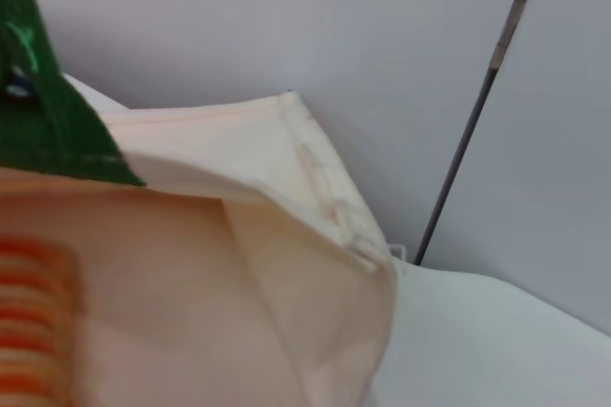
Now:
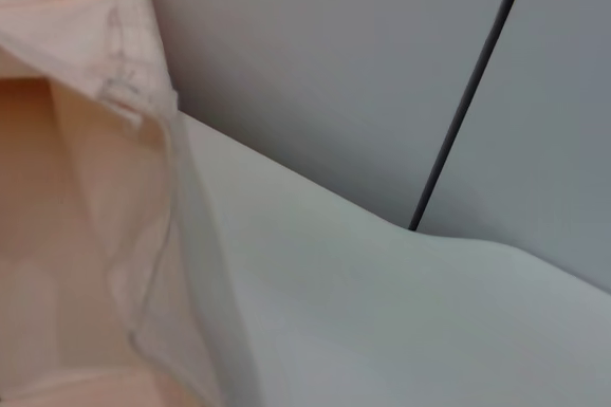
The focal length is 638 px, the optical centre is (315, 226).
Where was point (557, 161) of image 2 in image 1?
[535, 207]
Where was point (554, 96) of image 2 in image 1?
[529, 155]
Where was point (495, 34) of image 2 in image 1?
[480, 105]
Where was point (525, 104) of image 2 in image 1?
[507, 160]
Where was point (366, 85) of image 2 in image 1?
[377, 140]
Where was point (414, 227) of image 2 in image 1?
[419, 261]
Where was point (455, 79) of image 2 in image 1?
[449, 139]
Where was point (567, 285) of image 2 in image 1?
[547, 313]
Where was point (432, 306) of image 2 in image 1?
[430, 327]
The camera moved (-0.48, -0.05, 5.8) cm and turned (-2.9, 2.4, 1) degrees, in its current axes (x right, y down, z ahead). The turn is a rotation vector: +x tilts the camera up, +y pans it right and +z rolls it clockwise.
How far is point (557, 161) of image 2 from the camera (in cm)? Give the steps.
In image 1: (535, 207)
Lens distortion: small
Without the rotation = (535, 207) rotated by (2.9, -2.4, -1) degrees = (505, 172)
Shift in x = 505 − 557 = -52 px
Pixels from centre = 505 − 315 = 190 px
Depth = (focal length × move right − pixels from centre × move ahead) / shift = (638 × (-0.48) − 190 × 5.8) / (-52) = (-306.24 − 1102) / (-52) = -1408.24 / (-52) = 27.1 cm
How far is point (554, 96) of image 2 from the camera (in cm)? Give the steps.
In image 1: (529, 155)
Lens distortion: small
Without the rotation = (529, 155) rotated by (2.9, -2.4, -1) degrees = (500, 120)
Shift in x = 500 − 554 = -54 px
Pixels from centre = 500 − 315 = 185 px
Depth = (focal length × move right − pixels from centre × move ahead) / shift = (638 × (-0.48) − 185 × 5.8) / (-54) = (-306.24 − 1073) / (-54) = -1379.24 / (-54) = 25.5 cm
